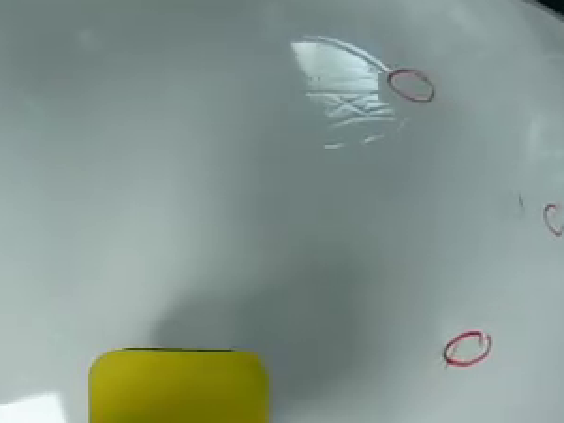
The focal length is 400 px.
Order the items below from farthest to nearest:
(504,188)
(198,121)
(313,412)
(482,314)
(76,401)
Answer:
(504,188), (482,314), (198,121), (313,412), (76,401)

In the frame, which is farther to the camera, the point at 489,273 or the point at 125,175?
the point at 489,273

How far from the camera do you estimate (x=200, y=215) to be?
0.174m

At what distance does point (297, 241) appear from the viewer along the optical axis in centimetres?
18.5

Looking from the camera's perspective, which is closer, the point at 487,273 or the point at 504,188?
the point at 487,273

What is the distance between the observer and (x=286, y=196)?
190 millimetres

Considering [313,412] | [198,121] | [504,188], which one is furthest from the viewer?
[504,188]

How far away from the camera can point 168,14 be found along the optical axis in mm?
205

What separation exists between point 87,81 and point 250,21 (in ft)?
0.333

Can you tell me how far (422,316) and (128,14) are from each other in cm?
23.0

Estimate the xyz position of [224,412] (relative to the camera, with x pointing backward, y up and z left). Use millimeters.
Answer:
(-89, -50, 13)

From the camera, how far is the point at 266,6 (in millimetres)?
227

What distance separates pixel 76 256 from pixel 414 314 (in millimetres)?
168

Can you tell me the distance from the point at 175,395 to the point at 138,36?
7.33 inches

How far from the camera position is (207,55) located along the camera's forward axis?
0.202m

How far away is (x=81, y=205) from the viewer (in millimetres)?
159

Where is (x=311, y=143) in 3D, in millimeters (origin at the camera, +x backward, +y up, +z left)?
(-204, 35, -16)

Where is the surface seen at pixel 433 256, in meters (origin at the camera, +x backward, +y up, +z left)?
(-0.210, -0.021, -0.085)

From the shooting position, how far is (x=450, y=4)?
30.2 cm

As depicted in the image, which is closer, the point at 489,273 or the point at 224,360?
the point at 224,360

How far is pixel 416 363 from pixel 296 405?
0.070 meters

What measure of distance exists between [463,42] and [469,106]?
0.237ft

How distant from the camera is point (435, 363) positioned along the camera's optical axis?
0.634ft
